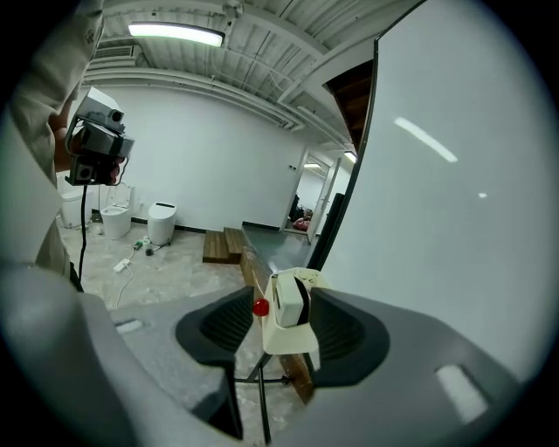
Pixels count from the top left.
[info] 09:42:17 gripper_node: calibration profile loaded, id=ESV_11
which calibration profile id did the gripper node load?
the gripper node loaded profile id ESV_11.

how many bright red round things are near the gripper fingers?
just one

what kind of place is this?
an indoor workshop or lab-like room

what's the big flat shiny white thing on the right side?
it looks like a whiteboard.

For this image, determine the depth of the red round knob seen at x=259, y=306. (in feet)
0.7 ft.

Which one's further back, the spot seen at x=293, y=302 or point x=282, y=174?
Point x=282, y=174.

Is point x=276, y=141 farther from the camera than the spot seen at x=285, y=338, or is it the other way around?
Point x=276, y=141.

